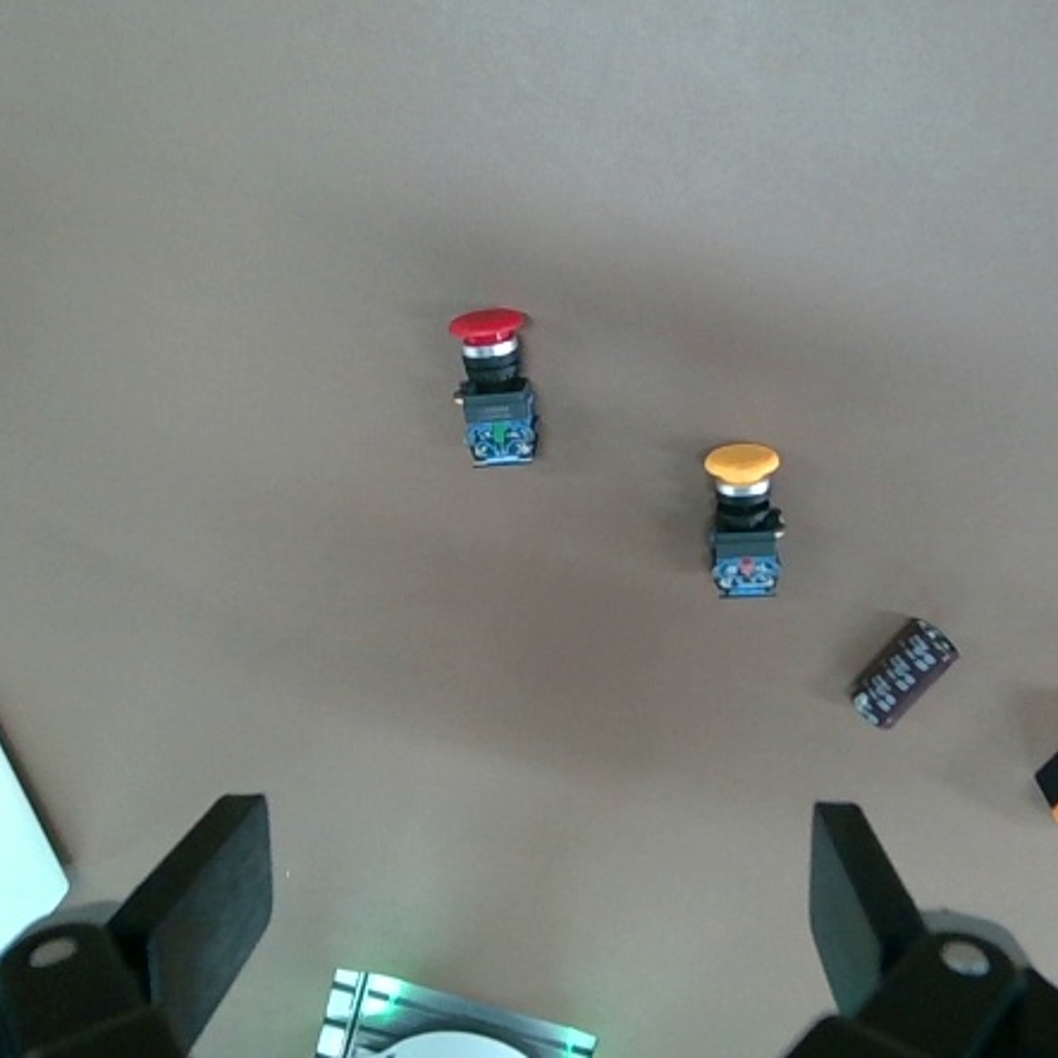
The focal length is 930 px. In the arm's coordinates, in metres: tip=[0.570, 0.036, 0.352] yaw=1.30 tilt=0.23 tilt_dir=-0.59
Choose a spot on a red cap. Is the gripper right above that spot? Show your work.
Red cap: at (486, 328)
Where the gripper would land: (629, 385)
Offset right in the image ≈ -0.070 m
Offset up in the image ≈ 0.036 m
Image right, in the arm's axes = (cos(yaw), sin(yaw)) = (cos(1.30), sin(1.30)) = (0.267, 0.964)
Image up, in the arm's axes = (-sin(yaw), cos(yaw)) = (-0.964, 0.267)
Move = offset right * image right + offset up * image up = -0.070 * (0.267, 0.964) + 0.036 * (-0.964, 0.267) = (-0.053, -0.058) m
Target = tip + move = (0.570, 0.036) + (-0.053, -0.058) = (0.517, -0.022) m
Length of the move = sqrt((-0.053)^2 + (-0.058)^2) = 0.079 m
Lined up (within 0.02 m)? 0.079 >= 0.02, so no
